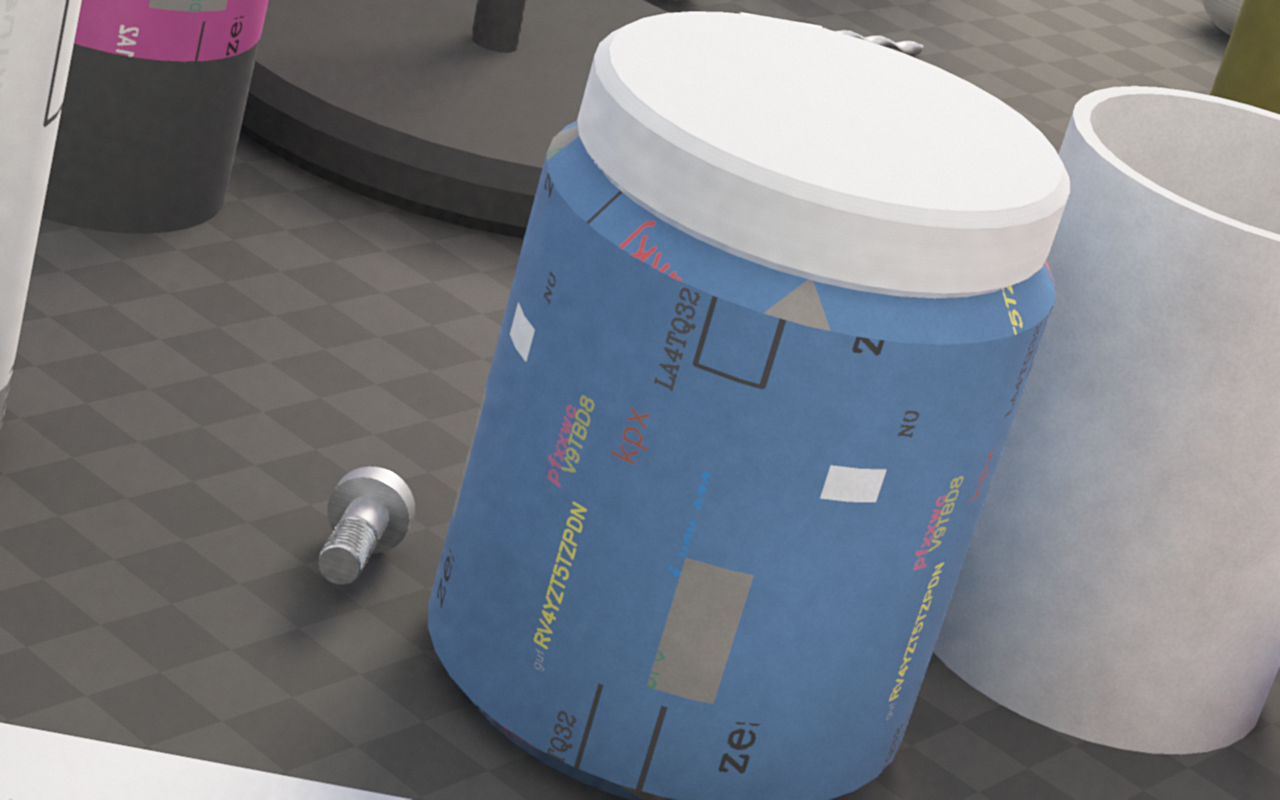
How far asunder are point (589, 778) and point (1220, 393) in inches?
5.07

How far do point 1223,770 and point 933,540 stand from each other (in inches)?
4.15

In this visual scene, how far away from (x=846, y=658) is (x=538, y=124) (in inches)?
10.02

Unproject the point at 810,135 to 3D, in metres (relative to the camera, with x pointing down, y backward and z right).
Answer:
(-0.041, -0.470, 0.026)

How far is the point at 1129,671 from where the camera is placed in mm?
549

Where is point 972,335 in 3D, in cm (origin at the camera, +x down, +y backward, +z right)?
(-1.0, -46.6, 5.1)

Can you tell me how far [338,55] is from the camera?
2.356 ft

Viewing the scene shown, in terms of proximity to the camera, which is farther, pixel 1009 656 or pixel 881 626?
pixel 1009 656

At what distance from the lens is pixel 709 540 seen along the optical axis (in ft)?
1.547

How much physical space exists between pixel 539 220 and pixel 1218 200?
16.0 cm

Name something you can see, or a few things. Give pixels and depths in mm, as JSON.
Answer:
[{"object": "jar", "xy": [744, 409], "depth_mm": 462}, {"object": "mug", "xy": [1142, 443], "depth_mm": 532}]

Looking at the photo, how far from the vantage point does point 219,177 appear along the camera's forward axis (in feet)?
2.155

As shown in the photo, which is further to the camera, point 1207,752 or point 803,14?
point 803,14

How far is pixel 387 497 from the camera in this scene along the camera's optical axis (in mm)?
544

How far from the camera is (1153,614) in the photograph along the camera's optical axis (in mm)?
544

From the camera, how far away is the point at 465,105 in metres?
0.710

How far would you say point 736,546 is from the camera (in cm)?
47.1

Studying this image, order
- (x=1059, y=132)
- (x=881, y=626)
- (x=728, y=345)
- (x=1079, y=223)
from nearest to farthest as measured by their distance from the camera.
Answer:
(x=728, y=345), (x=881, y=626), (x=1079, y=223), (x=1059, y=132)
